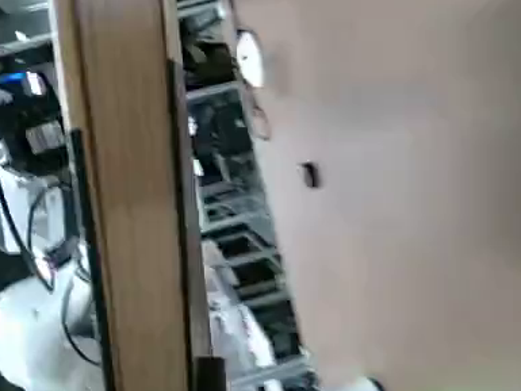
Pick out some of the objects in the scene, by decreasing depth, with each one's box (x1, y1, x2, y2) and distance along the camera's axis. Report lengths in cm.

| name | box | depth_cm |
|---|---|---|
| white round object | [235, 31, 265, 88] | 128.5 |
| small black object | [300, 161, 322, 189] | 109.1 |

